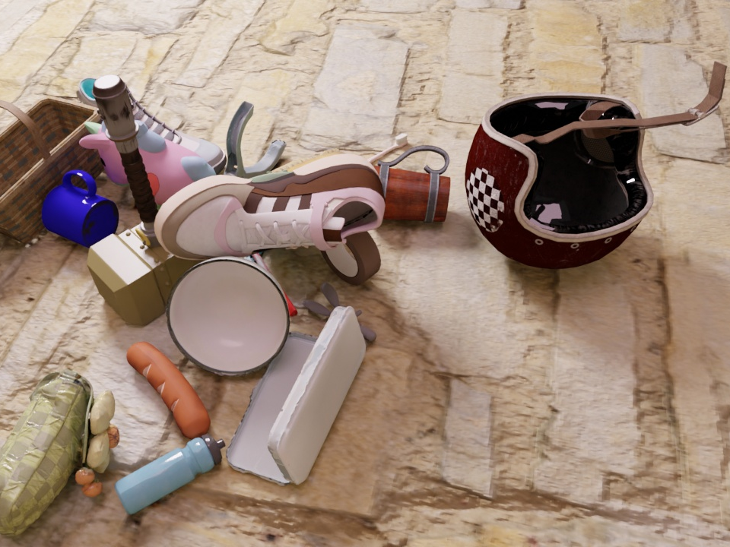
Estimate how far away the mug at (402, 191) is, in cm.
102.8
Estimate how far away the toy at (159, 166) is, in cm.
105.7
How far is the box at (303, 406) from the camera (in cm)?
80.9
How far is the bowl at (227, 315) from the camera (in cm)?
88.2
